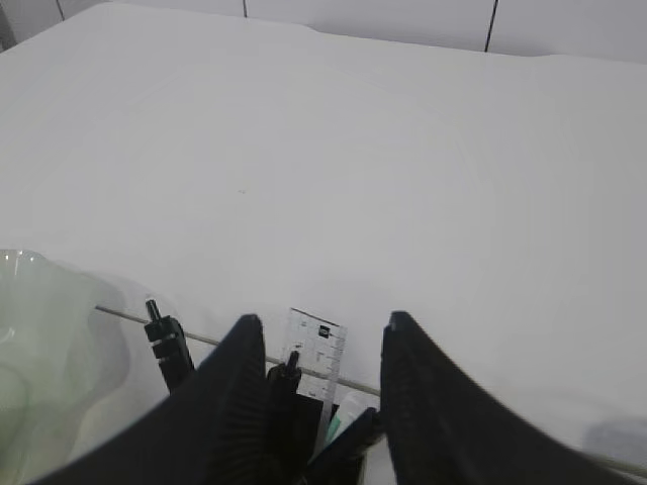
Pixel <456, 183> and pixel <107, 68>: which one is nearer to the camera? I'd say pixel <456, 183>.
